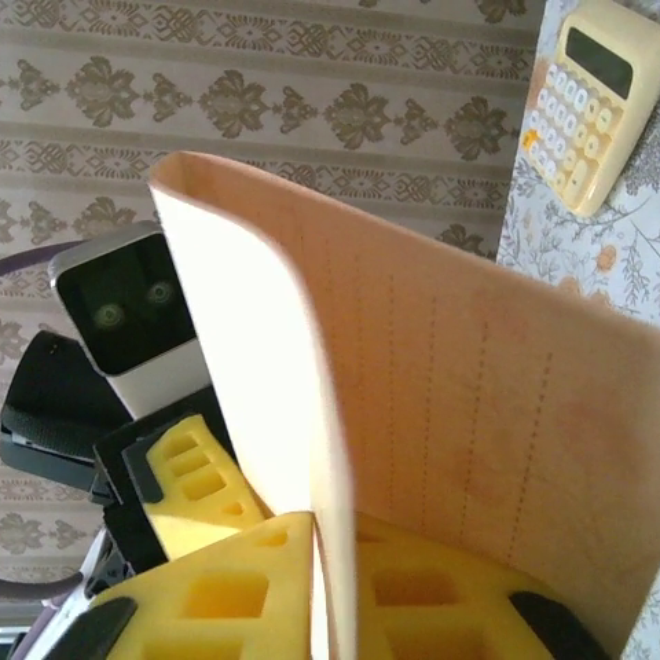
Turned upside down, would this picture show the cream calculator @ [591, 102] on the gripper's left?
yes
Turned a quarter turn clockwise, would the cream calculator @ [591, 102] sit above the curved letter @ [488, 440] in the picture?
no
With y growing downward, would a filter keeping objects whose y is smaller than the y of the cream calculator @ [591, 102] keep the curved letter @ [488, 440]?
no
If the curved letter @ [488, 440] is ranked as less distant from the camera than the cream calculator @ [591, 102], is that ranking correct or wrong?
correct
